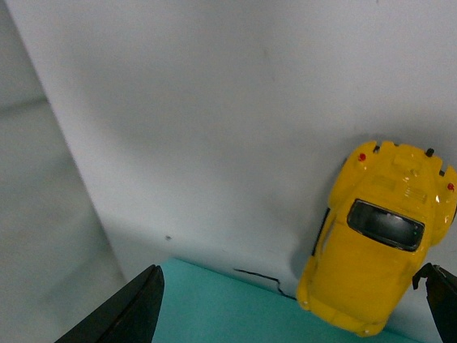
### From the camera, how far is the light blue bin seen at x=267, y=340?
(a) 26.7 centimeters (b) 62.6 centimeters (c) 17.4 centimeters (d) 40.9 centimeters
(c) 17.4 centimeters

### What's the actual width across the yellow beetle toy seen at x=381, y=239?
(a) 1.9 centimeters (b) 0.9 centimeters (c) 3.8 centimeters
(c) 3.8 centimeters

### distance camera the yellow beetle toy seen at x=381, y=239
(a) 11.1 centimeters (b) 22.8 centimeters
(a) 11.1 centimeters

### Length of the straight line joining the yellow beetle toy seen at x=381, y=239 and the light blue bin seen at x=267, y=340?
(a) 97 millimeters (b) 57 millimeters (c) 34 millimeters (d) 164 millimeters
(a) 97 millimeters

